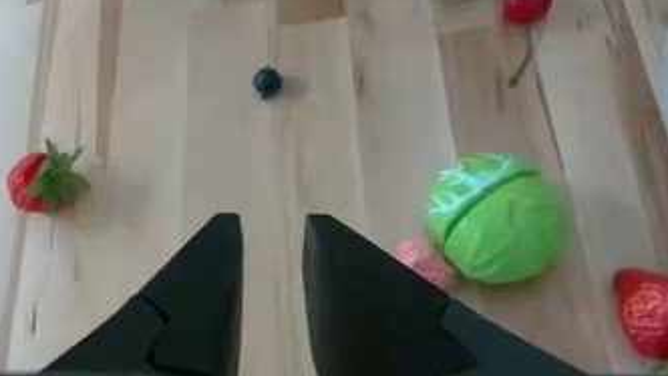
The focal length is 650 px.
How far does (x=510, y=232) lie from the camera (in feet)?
0.868

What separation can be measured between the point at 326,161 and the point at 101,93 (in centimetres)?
13.7

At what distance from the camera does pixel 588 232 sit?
294 millimetres

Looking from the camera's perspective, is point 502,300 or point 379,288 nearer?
point 379,288

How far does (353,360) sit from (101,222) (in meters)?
0.270

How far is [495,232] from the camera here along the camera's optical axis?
26.5cm

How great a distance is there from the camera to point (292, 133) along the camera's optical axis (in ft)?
1.076

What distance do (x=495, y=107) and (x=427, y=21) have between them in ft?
0.194

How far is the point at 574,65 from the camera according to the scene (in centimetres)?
32.3

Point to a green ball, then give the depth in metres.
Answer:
[499, 214], 0.263 metres

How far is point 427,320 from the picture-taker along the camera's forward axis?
7.3 centimetres

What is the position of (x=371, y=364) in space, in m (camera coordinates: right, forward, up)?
(0.004, 0.076, -0.020)

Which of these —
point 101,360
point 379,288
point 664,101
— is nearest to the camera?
point 101,360

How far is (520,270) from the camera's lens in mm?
273

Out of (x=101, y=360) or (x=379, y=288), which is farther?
(x=379, y=288)

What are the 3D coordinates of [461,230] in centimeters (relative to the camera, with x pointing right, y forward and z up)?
(4.9, 27.0, -1.6)

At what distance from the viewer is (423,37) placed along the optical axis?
33.9 cm

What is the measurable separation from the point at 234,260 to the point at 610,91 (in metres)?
0.272
